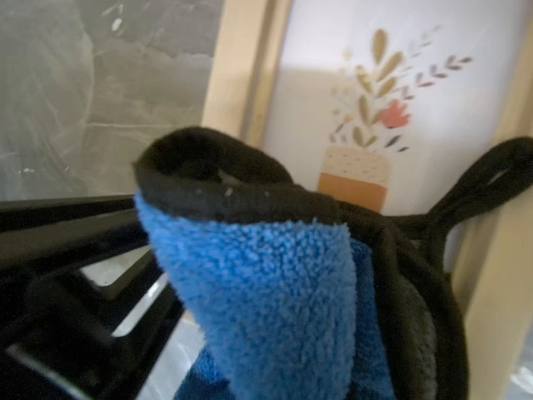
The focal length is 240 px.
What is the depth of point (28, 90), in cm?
16.0
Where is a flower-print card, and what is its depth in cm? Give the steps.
Location: (395, 75)
Edges: (280, 66), (500, 116)
Span in pixels = sqrt((500 - 280)^2 + (116 - 66)^2) = 226 px
Real span: about 9.9 cm
Depth = focal length * real span / span in pixels = 240 * 9.9 / 226 = 10.5 cm
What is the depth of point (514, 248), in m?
0.09
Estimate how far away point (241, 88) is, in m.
0.11
